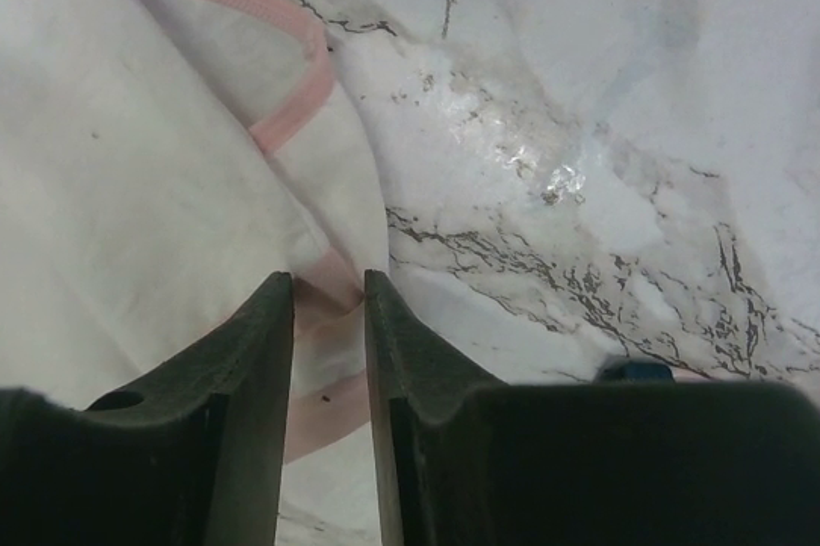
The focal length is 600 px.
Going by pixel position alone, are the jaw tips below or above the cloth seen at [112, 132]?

below

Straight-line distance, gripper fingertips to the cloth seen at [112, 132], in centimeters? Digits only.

6.8

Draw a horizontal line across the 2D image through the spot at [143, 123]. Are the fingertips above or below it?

below

